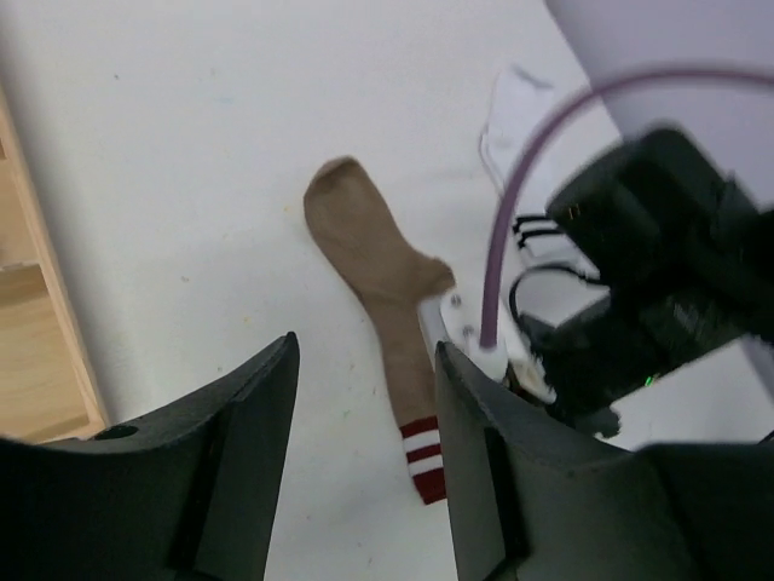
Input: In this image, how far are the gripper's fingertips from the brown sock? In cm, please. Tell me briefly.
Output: About 29.5 centimeters straight-line.
